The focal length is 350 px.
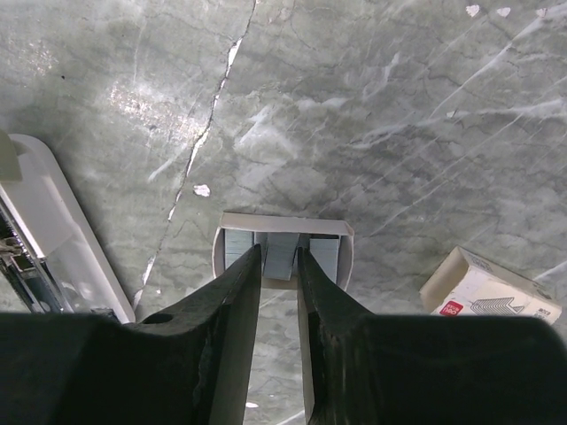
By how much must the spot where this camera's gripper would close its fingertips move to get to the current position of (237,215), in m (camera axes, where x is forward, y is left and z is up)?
(0.004, 0.017, 0.016)

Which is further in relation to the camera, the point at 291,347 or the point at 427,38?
the point at 291,347

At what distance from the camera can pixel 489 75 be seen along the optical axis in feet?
0.424

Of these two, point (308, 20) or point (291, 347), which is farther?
point (291, 347)

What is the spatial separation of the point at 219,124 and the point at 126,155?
41 mm

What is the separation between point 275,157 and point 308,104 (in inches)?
0.97

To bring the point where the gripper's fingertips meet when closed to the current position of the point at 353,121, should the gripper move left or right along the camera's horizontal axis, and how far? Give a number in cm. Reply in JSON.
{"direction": "right", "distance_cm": 3.0}

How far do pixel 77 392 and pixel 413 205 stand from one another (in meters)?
0.142

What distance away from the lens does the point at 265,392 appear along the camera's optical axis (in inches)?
8.16

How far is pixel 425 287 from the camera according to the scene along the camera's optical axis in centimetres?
17.1

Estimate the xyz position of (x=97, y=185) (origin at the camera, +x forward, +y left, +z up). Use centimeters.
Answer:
(14.9, 8.2, 1.1)

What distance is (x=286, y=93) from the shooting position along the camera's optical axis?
0.132 metres

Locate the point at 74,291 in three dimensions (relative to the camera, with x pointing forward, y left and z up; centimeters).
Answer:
(16.3, 10.1, -3.8)

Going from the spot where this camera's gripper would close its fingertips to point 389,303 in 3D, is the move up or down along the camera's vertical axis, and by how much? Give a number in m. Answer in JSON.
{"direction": "down", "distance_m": 0.029}

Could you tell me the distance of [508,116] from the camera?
0.136m

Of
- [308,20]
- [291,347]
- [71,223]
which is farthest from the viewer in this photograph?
[291,347]

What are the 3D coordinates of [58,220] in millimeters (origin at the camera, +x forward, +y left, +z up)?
(140, 93, -4)

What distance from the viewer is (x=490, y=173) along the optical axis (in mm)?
146

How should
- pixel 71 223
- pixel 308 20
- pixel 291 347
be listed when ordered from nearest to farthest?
pixel 308 20, pixel 71 223, pixel 291 347

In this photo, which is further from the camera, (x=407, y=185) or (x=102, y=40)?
(x=407, y=185)

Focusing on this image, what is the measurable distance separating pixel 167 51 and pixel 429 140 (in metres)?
0.106

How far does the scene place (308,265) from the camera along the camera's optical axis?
0.117 m

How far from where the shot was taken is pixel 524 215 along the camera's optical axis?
15.5cm

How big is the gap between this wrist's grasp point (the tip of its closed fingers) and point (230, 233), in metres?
0.022

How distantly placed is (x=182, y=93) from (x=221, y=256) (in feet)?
0.237

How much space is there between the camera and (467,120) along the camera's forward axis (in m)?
0.137

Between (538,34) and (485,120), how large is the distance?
33 millimetres
